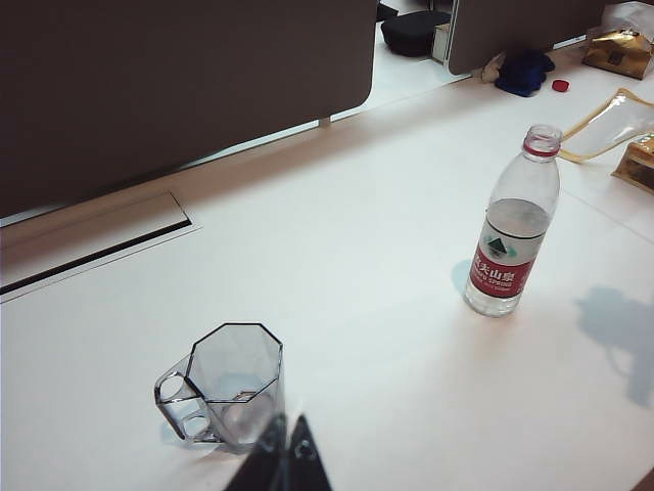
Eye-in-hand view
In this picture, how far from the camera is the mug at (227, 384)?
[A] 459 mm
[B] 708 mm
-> A
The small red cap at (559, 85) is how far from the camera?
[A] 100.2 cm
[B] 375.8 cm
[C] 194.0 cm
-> A
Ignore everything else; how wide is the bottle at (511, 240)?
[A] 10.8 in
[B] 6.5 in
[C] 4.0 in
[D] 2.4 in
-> D
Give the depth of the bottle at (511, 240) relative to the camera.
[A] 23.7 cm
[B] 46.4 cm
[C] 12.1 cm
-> B
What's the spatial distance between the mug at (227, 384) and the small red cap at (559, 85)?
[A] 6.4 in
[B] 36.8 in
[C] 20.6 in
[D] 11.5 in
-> B
